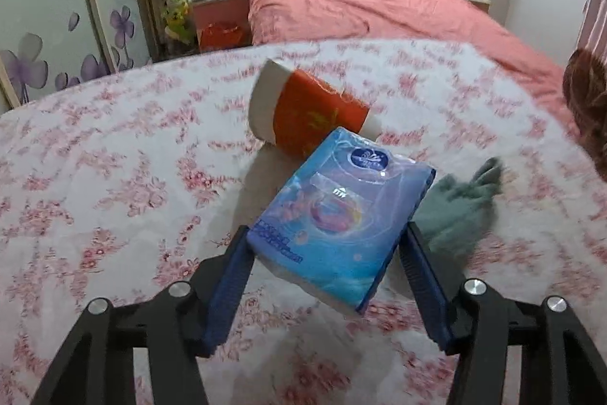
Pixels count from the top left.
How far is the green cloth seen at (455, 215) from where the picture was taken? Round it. 17 cm
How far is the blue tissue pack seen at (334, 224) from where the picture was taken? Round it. 11 cm
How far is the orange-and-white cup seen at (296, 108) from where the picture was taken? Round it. 16 cm
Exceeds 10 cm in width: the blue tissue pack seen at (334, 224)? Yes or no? no
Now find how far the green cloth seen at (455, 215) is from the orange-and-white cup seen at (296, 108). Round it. 12 cm
